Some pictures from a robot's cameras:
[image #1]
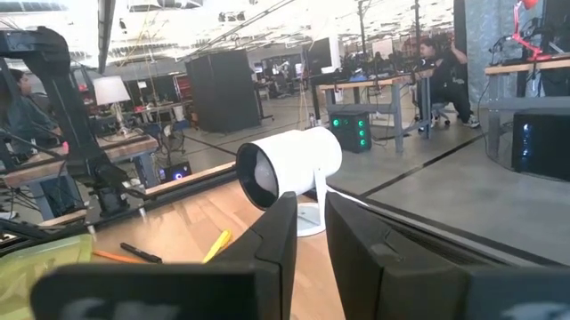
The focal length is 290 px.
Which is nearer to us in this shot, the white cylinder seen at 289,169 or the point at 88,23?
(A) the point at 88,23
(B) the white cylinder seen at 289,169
(B) the white cylinder seen at 289,169
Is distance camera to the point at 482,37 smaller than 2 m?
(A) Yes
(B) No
(B) No
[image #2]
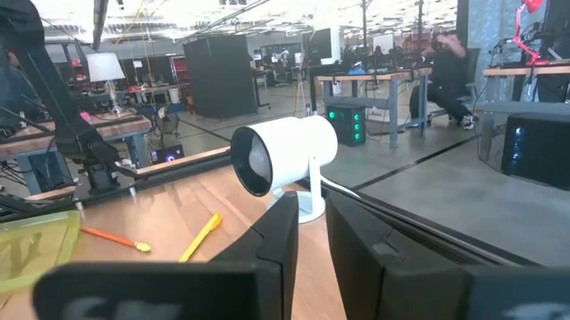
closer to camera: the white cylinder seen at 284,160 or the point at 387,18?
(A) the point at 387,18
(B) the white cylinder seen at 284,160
(B) the white cylinder seen at 284,160
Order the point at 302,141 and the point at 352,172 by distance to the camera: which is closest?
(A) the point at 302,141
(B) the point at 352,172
(A) the point at 302,141
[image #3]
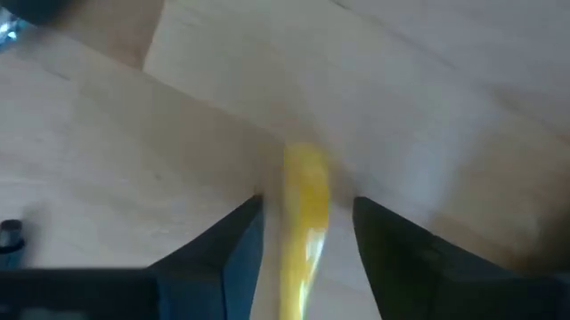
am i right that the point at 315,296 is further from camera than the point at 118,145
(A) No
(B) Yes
(B) Yes
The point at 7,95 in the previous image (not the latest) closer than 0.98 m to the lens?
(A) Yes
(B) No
(B) No
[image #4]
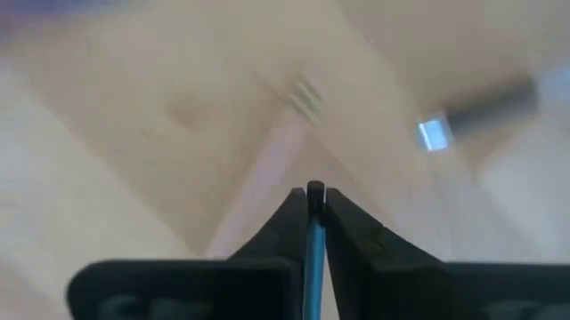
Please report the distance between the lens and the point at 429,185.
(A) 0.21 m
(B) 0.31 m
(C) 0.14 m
(C) 0.14 m
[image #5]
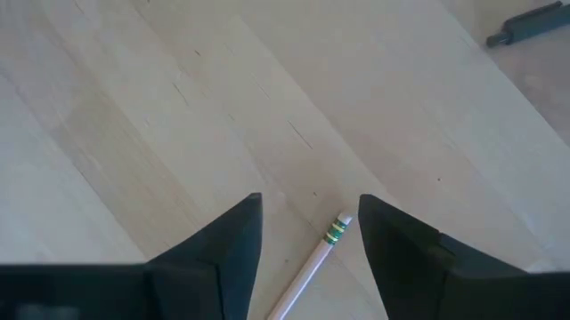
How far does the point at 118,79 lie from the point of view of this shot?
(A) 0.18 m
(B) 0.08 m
(A) 0.18 m
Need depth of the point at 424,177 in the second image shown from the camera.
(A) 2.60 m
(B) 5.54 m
(A) 2.60 m
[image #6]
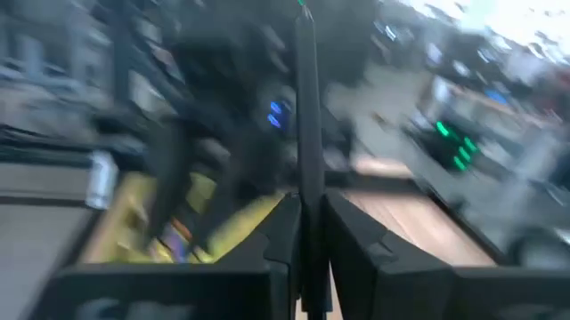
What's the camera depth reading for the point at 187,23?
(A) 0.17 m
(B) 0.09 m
(A) 0.17 m
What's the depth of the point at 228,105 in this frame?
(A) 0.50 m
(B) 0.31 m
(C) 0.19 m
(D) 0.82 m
(C) 0.19 m
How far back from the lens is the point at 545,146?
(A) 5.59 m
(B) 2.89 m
(B) 2.89 m
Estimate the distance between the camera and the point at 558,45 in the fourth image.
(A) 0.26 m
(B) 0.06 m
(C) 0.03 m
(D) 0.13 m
(D) 0.13 m
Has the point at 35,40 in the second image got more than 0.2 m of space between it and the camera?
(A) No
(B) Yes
(B) Yes
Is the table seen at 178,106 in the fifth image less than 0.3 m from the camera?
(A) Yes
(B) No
(A) Yes
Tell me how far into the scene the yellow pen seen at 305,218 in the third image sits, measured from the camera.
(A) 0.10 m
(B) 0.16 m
(A) 0.10 m
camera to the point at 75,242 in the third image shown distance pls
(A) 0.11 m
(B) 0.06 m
(A) 0.11 m
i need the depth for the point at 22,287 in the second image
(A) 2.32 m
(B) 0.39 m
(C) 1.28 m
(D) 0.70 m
(B) 0.39 m
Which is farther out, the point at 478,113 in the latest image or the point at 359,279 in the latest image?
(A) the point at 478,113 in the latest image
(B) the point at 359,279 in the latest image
(A) the point at 478,113 in the latest image
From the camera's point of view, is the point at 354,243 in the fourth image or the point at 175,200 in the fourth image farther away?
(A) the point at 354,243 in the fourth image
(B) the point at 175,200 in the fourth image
(B) the point at 175,200 in the fourth image
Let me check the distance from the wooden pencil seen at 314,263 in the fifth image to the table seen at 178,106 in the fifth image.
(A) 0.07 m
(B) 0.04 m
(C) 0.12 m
(C) 0.12 m
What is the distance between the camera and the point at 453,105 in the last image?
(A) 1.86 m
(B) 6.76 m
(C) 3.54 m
(C) 3.54 m
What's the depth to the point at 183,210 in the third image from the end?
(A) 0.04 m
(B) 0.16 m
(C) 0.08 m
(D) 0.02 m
(B) 0.16 m
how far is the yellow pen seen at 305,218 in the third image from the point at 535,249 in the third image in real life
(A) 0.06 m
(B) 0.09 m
(B) 0.09 m
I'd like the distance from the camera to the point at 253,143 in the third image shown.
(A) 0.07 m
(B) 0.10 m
(B) 0.10 m
